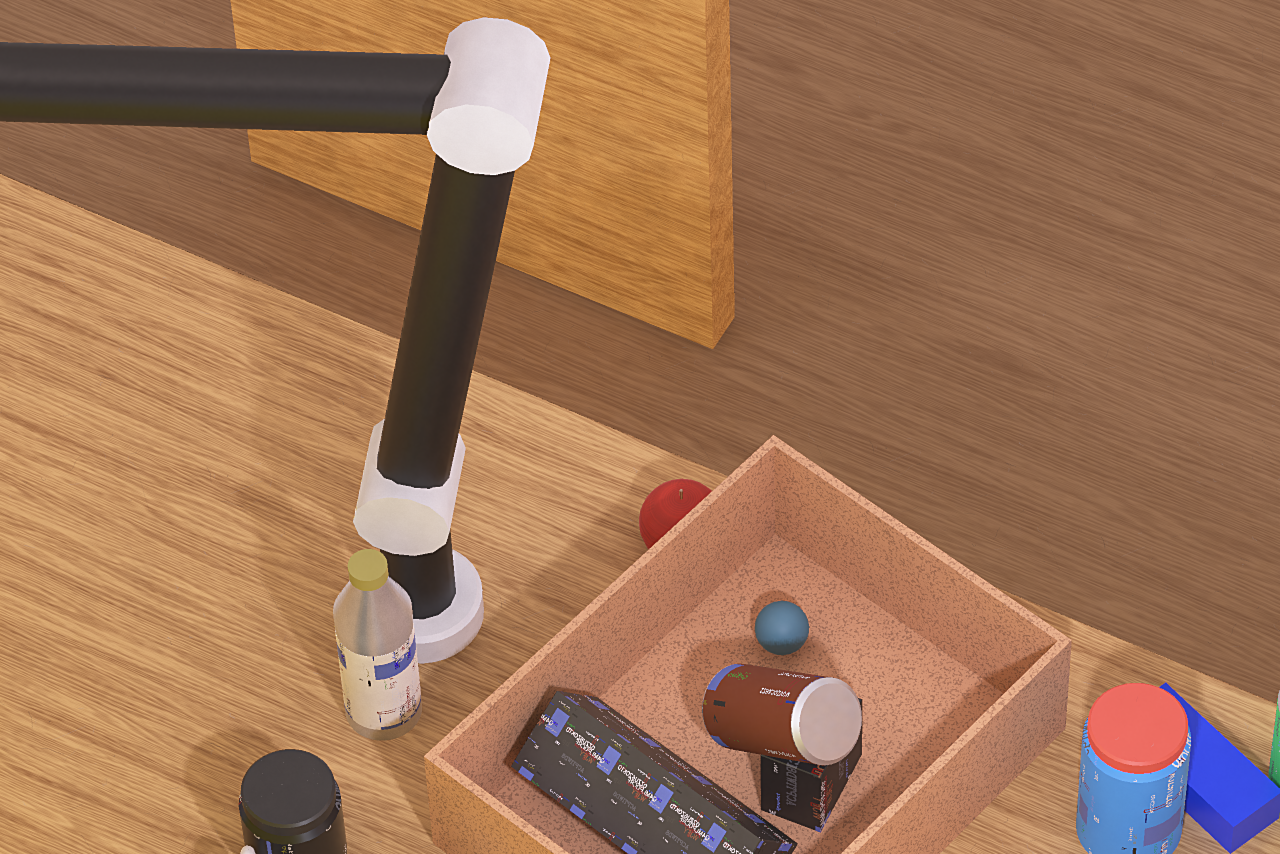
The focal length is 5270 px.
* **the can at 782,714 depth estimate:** 393 centimetres
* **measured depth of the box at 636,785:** 397 centimetres
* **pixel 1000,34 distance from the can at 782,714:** 193 centimetres
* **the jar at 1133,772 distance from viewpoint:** 391 centimetres
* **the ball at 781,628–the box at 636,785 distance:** 21 centimetres
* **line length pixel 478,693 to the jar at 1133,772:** 54 centimetres
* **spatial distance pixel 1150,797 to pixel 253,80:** 87 centimetres
